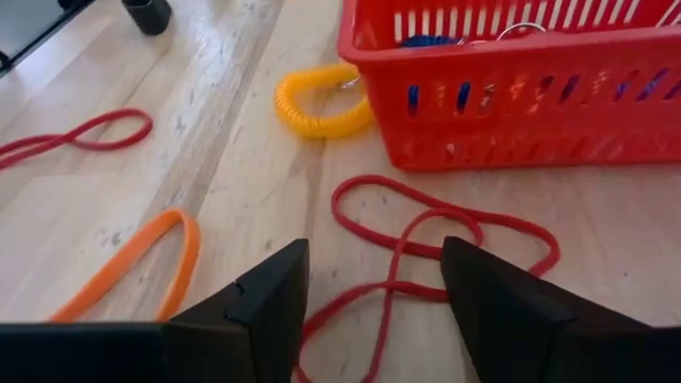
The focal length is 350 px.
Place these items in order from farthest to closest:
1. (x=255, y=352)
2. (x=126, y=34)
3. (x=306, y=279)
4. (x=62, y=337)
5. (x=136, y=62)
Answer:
1. (x=126, y=34)
2. (x=136, y=62)
3. (x=306, y=279)
4. (x=255, y=352)
5. (x=62, y=337)

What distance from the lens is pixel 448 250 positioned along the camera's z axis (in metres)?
0.10

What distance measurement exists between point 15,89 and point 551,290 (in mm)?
344

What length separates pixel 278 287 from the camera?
72mm

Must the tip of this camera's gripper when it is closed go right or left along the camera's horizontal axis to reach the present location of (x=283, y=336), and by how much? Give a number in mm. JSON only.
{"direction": "left", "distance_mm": 24}

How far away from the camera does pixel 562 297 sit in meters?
0.07

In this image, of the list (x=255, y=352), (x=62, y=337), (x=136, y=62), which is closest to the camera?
(x=62, y=337)

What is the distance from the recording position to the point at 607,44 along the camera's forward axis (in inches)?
3.77

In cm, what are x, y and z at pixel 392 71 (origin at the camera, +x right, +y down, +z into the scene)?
(1.6, -3.8, 10.7)

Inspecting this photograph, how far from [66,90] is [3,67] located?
0.295ft

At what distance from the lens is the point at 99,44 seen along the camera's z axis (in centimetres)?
27.7

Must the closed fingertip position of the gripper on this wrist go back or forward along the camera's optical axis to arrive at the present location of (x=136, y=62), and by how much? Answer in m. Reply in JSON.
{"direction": "forward", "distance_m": 0.142}

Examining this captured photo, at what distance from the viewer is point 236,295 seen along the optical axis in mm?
67

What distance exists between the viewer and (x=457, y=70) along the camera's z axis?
0.348ft

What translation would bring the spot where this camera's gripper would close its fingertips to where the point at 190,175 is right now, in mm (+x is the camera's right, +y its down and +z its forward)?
(-87, -27, 64)

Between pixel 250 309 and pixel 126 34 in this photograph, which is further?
pixel 126 34

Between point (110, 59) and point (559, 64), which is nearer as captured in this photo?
point (559, 64)

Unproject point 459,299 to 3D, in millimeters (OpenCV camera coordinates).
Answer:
(32, 30, 95)

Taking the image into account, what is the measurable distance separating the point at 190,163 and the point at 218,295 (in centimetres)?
12.8

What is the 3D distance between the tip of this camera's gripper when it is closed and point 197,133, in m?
0.13

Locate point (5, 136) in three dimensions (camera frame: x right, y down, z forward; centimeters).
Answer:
(-21.0, -3.5, 21.3)

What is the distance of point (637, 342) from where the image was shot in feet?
0.14

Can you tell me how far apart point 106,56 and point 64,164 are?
11.9 centimetres

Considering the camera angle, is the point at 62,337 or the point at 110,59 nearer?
the point at 62,337

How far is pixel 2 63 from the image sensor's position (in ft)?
0.91

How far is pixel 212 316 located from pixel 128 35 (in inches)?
12.11
